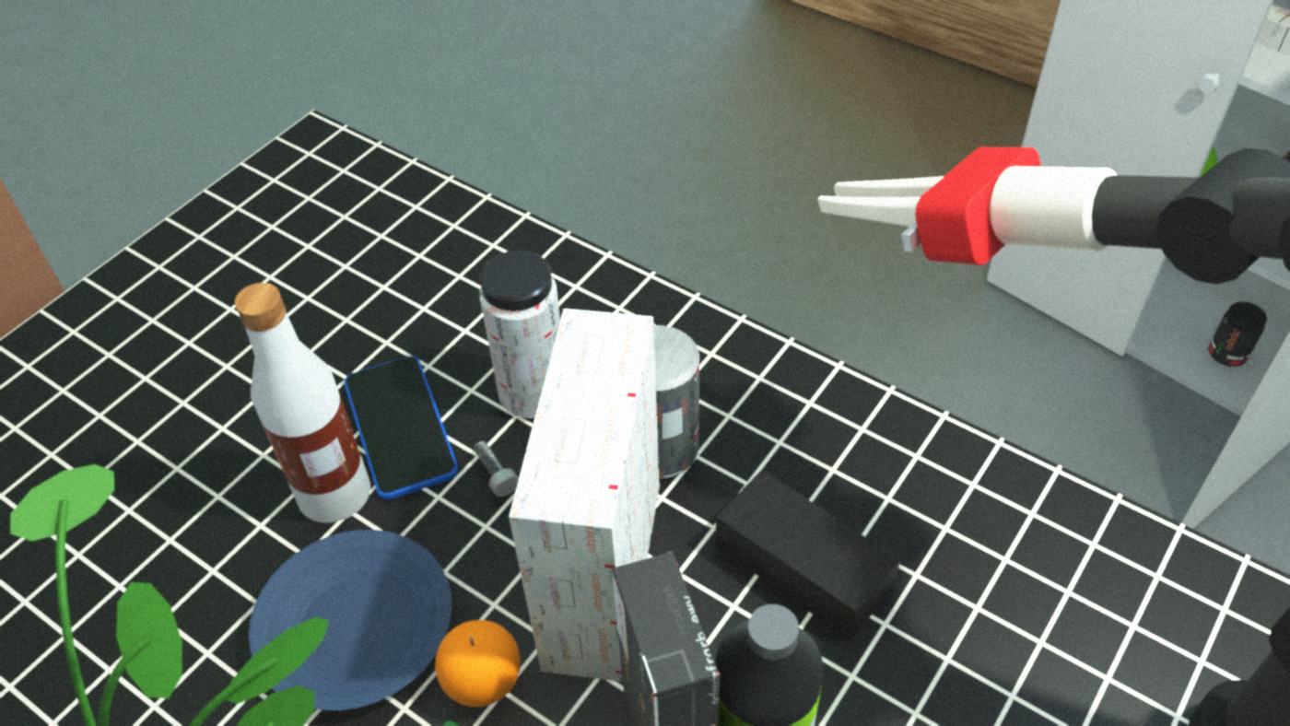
Query: The bottle at pixel <301, 412> — depth? Reply in plain English.
Result: Estimated at 870 millimetres.
Query: Farther one, the bolt at pixel <499, 475> or the box at pixel <587, 487>? Reply in plain English.
Result: The bolt is further.
Query: farther from camera: point <218, 160> or point <173, 448>? Reply in plain English.
Result: That's point <218, 160>.
Query: Is the gap between the camera and point <336, 502> smaller than 480 millimetres?
Result: no
Query: What's the range from the camera to point <650, 462>? Reply in plain English.
Result: I'd say 899 millimetres.
